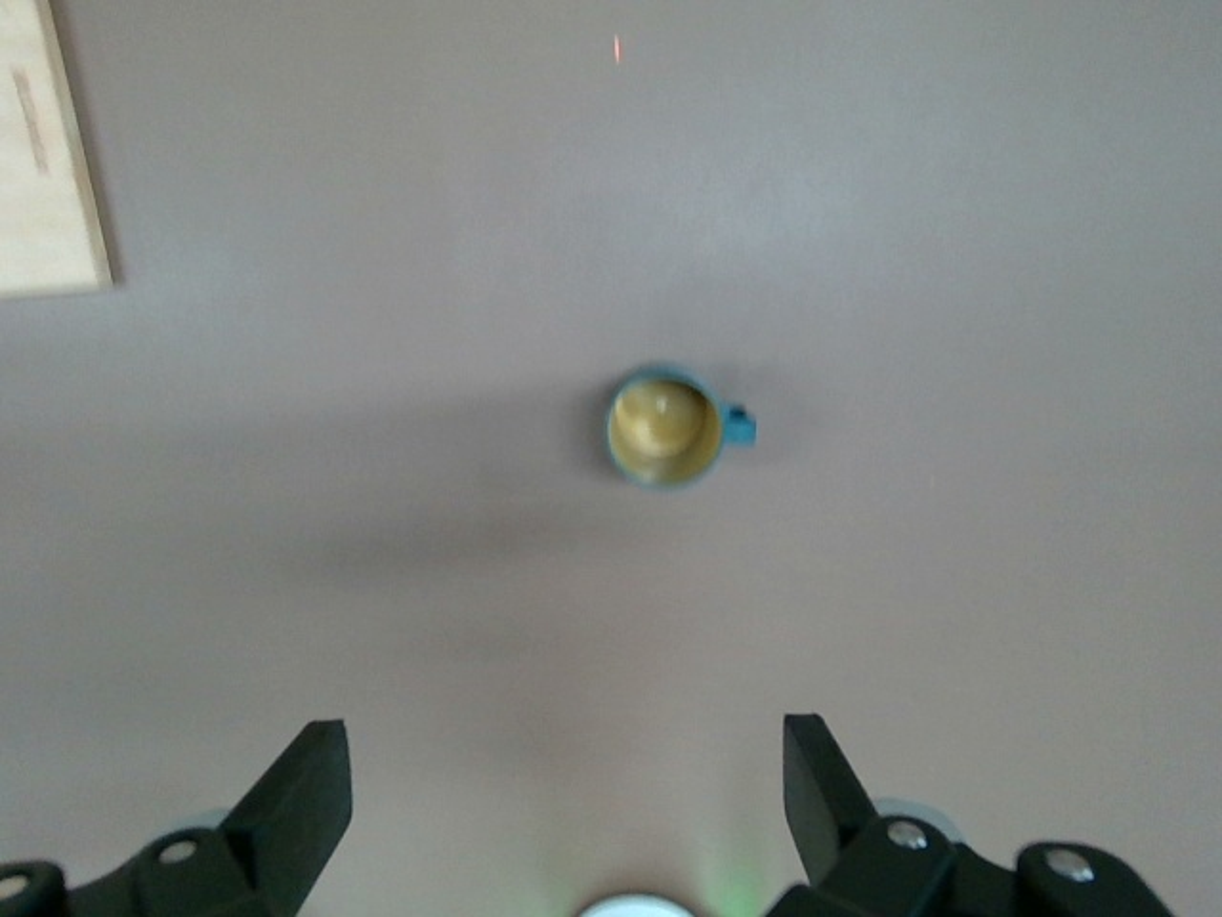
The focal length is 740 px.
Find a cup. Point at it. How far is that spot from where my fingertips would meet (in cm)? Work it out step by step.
Where the fingertips would meet: at (567, 730), depth: about 16.4 cm
Cup: at (669, 425), depth: about 58.3 cm
Ahead = object depth - fingertip depth = 58.3 - 16.4 = 41.9 cm
Right of the fingertips: about 5.3 cm
Down from the fingertips: about -8.8 cm
Distance = sqrt(ahead^2 + right^2 + down^2) = sqrt(41.9^2 + 5.3^2 + (-8.8)^2) = 43.1 cm
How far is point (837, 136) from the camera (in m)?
0.538
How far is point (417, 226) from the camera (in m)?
0.564
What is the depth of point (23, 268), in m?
0.580
